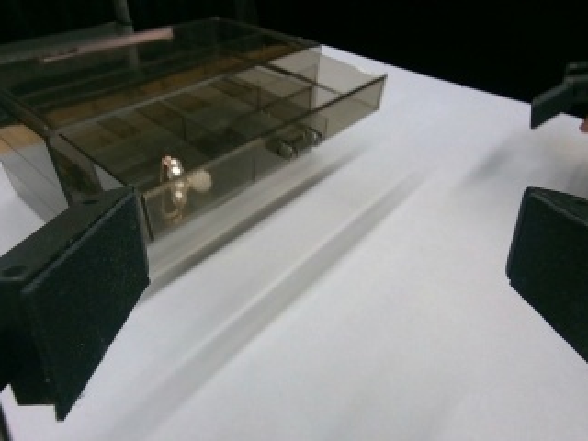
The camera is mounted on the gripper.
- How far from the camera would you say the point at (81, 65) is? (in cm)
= 32.1
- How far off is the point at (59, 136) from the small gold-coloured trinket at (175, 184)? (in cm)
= 7.2
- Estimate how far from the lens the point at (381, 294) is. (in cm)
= 26.9
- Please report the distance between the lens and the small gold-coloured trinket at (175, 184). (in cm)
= 19.7
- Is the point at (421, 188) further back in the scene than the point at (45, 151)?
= yes
